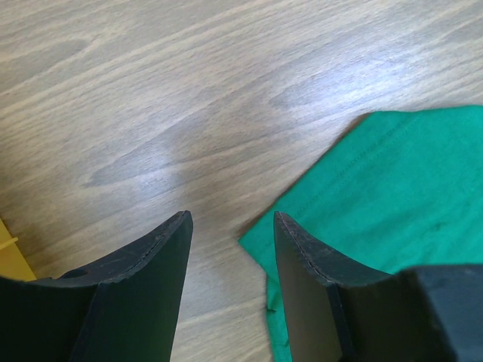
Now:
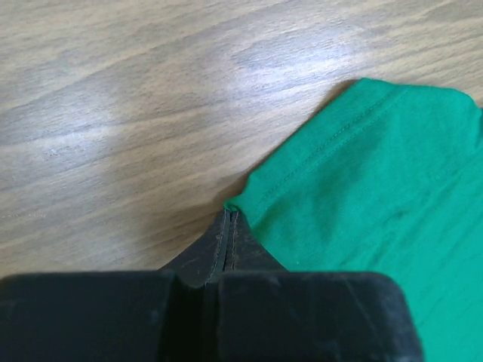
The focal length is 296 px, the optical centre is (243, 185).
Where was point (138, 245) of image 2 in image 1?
[206, 252]
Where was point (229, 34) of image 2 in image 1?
[265, 84]
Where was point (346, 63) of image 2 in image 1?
[369, 92]
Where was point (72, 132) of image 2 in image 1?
[158, 169]
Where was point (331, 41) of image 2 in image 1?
[353, 75]
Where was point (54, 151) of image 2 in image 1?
[147, 183]
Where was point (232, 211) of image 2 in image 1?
moved
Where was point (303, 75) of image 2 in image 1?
[330, 107]
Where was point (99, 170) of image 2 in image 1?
[176, 195]
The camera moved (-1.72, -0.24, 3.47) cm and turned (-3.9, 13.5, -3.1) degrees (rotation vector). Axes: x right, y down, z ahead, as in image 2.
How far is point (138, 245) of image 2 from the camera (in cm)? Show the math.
Match in image 1: (206, 252)
Lens distortion: small
Without the rotation = (206, 252) rotated by (3.9, -13.5, 3.1) degrees = (129, 230)
Disparity in y = 230 − 245 = -15 px
Pixels from centre = 230 − 185 = 45 px
Depth = (focal length × move down − pixels from centre × move ahead) / disparity = (296 × (-0.24) − 45 × 3.47) / (-15) = (-71.04 − 156.15) / (-15) = -227.19 / (-15) = 15.1 cm
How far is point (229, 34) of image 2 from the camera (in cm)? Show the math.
Match in image 1: (265, 84)
Lens distortion: small
Without the rotation = (265, 84) rotated by (3.9, -13.5, 3.1) degrees = (201, 59)
Disparity in x = 201 − 229 = -28 px
Pixels from centre = 201 − 243 = -42 px
Depth = (focal length × move right − pixels from centre × move ahead) / disparity = (296 × (-1.72) − (-42) × 3.47) / (-28) = (-509.12 − (-145.74)) / (-28) = -363.38 / (-28) = 13.0 cm
